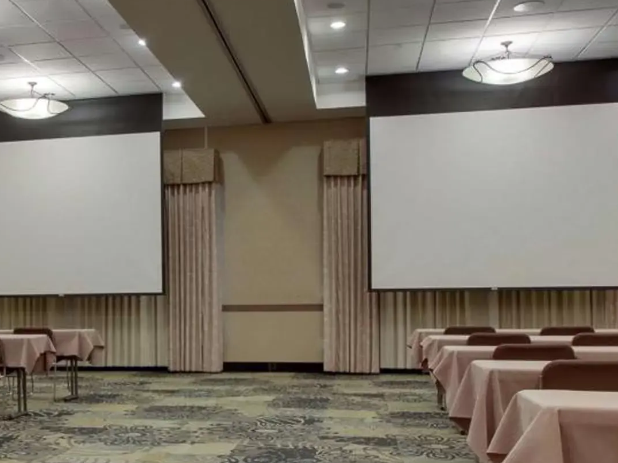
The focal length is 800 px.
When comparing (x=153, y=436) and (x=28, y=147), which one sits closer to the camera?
(x=153, y=436)

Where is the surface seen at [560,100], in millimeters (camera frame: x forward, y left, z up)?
(11152, -3079, 1646)

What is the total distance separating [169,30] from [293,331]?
5.70 m

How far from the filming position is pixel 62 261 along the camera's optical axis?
1150 centimetres

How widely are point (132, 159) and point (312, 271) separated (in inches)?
124

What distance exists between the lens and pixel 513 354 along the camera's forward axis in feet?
17.3

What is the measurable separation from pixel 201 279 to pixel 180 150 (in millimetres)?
2049

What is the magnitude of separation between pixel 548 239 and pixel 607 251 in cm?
69

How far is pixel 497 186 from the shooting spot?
36.6ft

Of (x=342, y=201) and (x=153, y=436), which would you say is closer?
(x=153, y=436)

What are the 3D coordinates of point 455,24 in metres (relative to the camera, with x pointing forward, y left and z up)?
(9.44, -1.51, 2.26)

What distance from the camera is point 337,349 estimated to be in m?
11.9

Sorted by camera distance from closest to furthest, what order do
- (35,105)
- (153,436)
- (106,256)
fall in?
(153,436) < (35,105) < (106,256)

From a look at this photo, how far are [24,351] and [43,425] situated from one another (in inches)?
30.6

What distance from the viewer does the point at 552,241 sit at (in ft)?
36.2

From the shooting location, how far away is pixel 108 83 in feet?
35.7

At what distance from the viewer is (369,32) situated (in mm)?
9493

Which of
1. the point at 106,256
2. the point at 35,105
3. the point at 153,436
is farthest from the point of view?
the point at 106,256

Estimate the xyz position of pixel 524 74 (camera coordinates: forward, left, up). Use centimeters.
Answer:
(958, -226, 170)

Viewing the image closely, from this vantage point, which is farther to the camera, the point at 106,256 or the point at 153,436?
the point at 106,256

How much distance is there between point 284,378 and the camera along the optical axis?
11196 millimetres

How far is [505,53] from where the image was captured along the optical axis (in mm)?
10631

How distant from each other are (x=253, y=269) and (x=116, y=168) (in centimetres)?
260
